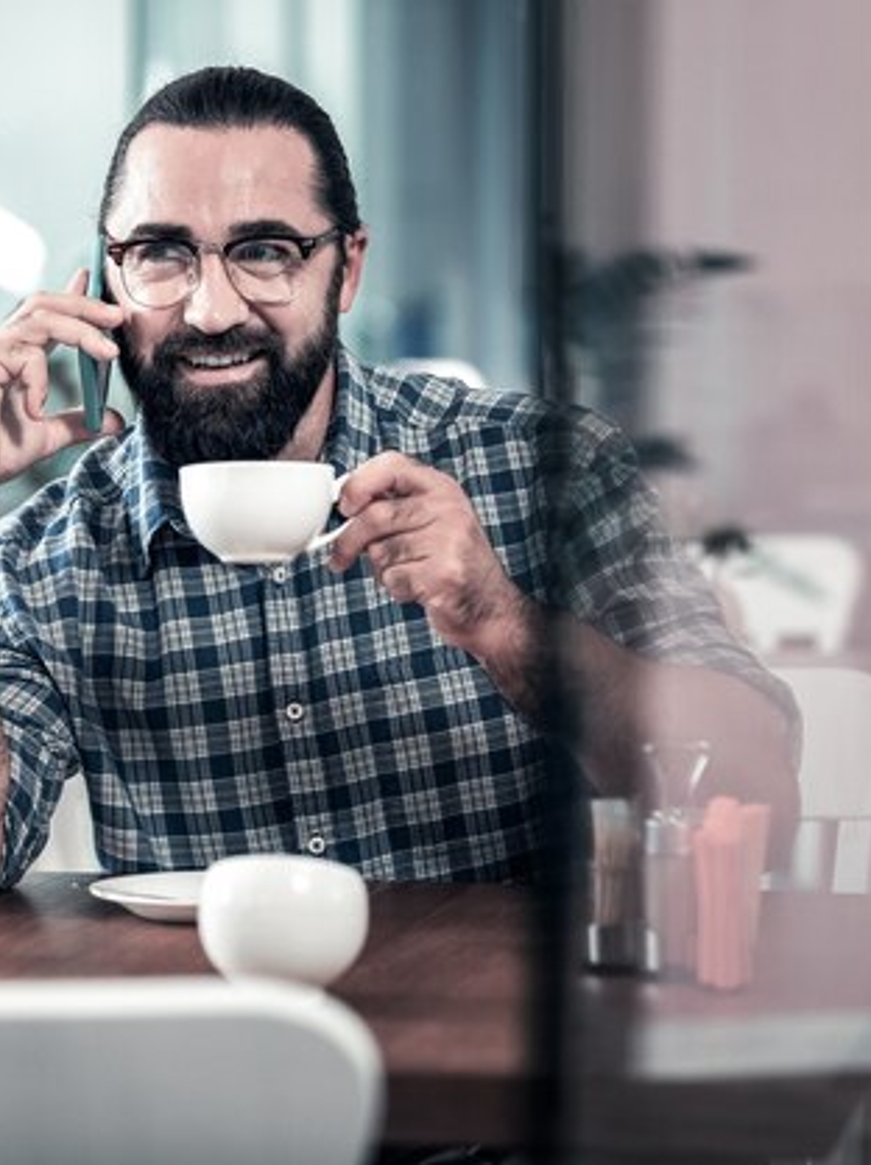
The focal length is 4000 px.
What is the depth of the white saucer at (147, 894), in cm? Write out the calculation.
Endpoints: (88, 891), (201, 891)
Real size ≈ 6.0 cm
Size in the image = 201 - 88 = 113 px
Depth = focal length · real size / size in the image = 4000 · 6.0 / 113 = 212.4 cm
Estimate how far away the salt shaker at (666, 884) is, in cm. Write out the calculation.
Endpoints: (667, 811), (671, 976)
Real size ≈ 6.7 cm
Size in the image = √((671 - 667)² + (976 - 811)²) = 165 px
Depth = focal length · real size / size in the image = 4000 · 6.7 / 165 = 162.4 cm
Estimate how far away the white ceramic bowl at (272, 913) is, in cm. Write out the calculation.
Endpoints: (196, 921), (369, 921)
Real size ≈ 8.3 cm
Size in the image = 369 - 196 = 173 px
Depth = focal length · real size / size in the image = 4000 · 8.3 / 173 = 191.9 cm
